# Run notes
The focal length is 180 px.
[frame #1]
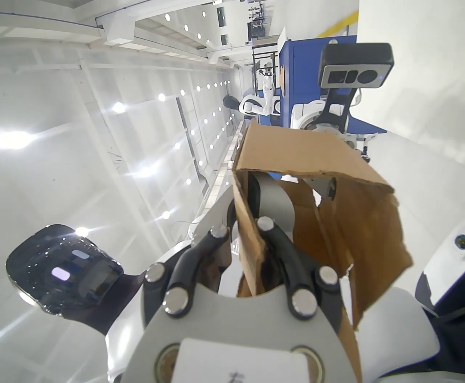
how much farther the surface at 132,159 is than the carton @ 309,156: 380 cm
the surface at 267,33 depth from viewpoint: 520 cm
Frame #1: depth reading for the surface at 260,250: 8 cm
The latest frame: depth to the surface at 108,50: 354 cm
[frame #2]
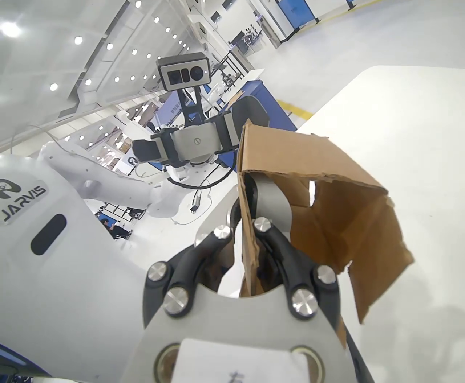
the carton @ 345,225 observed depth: 14 cm
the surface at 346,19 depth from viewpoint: 313 cm
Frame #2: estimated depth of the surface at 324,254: 16 cm
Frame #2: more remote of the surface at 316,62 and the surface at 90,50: The surface at 90,50
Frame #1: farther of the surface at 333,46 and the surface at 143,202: The surface at 143,202
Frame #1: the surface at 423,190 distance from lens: 101 cm
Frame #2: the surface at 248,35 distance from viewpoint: 529 cm
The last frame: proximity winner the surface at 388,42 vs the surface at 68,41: The surface at 388,42
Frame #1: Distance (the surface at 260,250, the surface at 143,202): 461 cm
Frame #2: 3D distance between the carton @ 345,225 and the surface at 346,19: 475 cm
